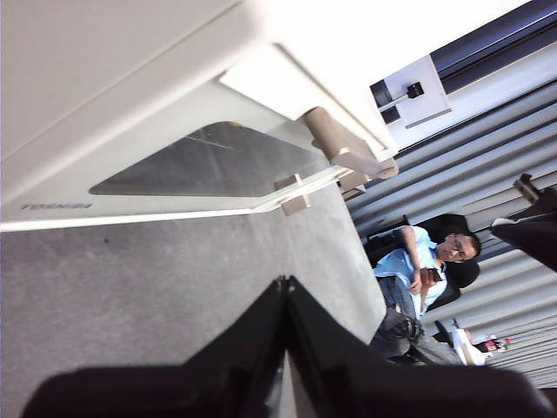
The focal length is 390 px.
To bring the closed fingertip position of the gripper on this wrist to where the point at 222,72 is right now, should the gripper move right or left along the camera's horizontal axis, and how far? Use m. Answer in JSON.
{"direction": "left", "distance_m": 0.021}

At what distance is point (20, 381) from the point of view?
0.21 metres

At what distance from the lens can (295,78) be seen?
156 millimetres

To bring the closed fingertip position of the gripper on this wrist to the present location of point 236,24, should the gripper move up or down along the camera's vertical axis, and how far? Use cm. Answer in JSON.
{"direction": "up", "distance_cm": 8.4}

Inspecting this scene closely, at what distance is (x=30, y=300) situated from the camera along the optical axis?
9.04 inches

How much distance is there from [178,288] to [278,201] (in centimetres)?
16.6

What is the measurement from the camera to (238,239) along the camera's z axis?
47.8 centimetres

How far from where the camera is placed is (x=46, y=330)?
0.23 meters

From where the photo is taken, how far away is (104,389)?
53mm

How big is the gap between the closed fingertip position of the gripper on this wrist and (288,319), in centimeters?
1.4

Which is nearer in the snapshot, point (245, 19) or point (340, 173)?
point (245, 19)

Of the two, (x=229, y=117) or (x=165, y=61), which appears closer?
(x=165, y=61)

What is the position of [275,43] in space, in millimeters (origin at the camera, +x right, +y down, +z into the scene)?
(-3, -52, 125)

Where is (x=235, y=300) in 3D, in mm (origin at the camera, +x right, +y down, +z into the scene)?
(-52, 96, 415)

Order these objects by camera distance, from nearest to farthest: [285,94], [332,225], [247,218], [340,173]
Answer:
[285,94] < [340,173] < [247,218] < [332,225]

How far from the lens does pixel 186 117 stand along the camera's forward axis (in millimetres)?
156

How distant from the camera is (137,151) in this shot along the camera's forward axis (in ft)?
0.57

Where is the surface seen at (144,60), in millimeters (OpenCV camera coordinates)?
(-45, -48, 128)

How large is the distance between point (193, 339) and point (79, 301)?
109mm

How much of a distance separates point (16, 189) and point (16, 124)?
2.7cm

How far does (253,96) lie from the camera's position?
157 mm

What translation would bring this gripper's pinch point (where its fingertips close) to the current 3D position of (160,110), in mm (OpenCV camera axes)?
(-45, -64, 16)

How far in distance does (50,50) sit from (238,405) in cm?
14.2

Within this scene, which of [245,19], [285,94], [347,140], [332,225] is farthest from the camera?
[332,225]

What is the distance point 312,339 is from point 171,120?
10.4cm

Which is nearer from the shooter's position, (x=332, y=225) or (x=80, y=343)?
(x=80, y=343)

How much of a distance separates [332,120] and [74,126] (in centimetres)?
11.7
